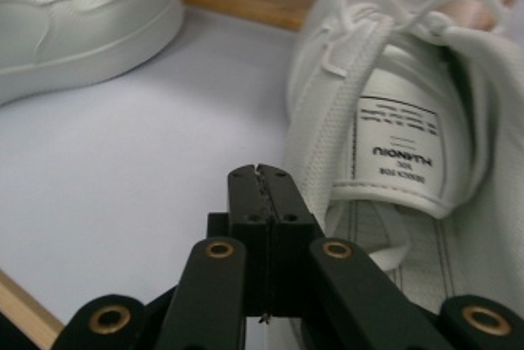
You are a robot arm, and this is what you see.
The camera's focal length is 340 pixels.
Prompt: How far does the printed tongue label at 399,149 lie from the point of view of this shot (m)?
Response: about 0.150 m

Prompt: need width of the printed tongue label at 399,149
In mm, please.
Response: about 38 mm

